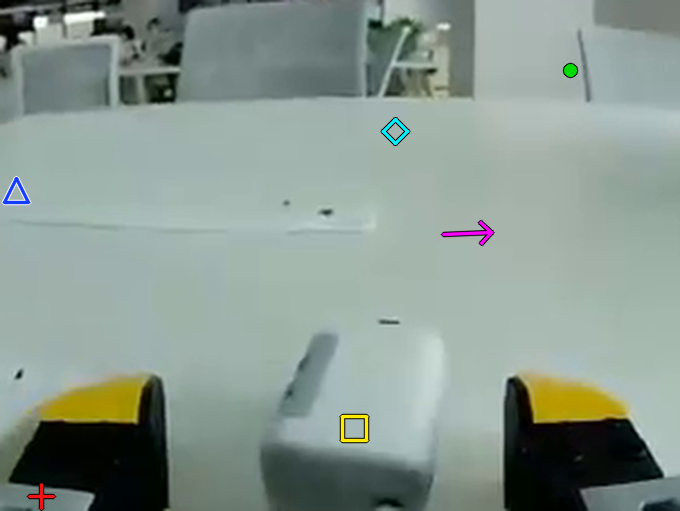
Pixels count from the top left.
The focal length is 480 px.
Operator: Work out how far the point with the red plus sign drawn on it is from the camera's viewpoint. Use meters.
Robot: 0.064
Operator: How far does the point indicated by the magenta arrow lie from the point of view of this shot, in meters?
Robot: 0.262
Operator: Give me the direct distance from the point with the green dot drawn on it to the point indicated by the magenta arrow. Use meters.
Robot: 2.510
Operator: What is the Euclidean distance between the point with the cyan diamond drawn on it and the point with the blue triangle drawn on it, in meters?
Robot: 0.417
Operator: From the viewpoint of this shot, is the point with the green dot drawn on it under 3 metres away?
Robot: yes
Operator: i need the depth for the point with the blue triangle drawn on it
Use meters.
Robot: 0.349
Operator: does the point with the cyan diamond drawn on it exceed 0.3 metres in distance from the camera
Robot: yes
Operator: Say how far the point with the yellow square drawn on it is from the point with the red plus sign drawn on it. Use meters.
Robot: 0.059
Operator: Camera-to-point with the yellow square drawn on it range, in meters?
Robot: 0.085
